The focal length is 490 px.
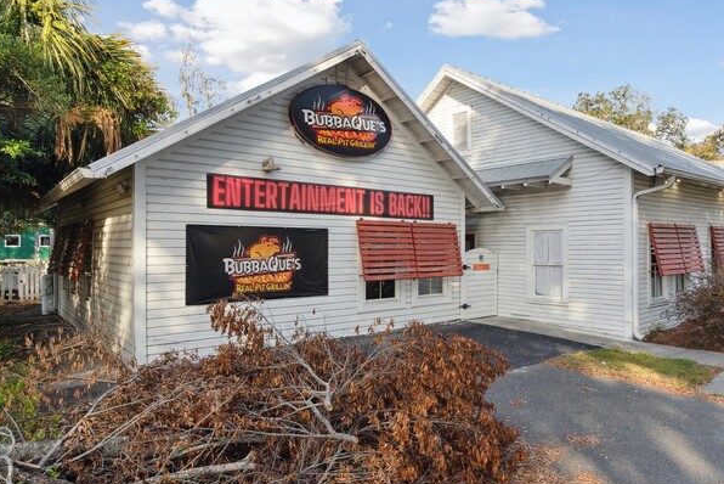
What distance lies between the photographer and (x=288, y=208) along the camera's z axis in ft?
29.7

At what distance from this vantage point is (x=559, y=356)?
27.7ft

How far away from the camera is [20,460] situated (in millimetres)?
3435

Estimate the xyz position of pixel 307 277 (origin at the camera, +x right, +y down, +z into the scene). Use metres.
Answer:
(-0.95, 0.64, 9.27)

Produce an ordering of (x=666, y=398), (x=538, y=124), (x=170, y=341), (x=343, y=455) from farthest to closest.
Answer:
(x=538, y=124) → (x=170, y=341) → (x=666, y=398) → (x=343, y=455)

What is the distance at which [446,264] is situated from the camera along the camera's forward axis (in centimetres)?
1102

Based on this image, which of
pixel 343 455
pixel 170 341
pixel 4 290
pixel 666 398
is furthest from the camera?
pixel 4 290

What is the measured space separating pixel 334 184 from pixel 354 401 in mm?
6389

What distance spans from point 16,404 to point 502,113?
11.5m

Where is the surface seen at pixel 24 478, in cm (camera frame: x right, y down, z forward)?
(-196, 138, 325)

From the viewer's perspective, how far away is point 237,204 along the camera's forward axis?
855cm

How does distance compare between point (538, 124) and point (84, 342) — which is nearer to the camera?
point (84, 342)

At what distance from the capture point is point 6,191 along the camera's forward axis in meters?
11.8

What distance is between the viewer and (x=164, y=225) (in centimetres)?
792

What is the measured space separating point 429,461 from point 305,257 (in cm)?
596

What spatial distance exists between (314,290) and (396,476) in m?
6.25

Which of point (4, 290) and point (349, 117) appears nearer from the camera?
point (349, 117)

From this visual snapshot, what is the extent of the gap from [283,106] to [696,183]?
1031cm

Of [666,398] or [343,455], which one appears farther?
[666,398]

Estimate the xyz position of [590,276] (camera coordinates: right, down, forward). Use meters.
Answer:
(5.12, 0.77, 10.38)

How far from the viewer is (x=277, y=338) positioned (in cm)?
427

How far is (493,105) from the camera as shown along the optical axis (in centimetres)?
1300

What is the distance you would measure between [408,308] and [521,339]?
2504mm
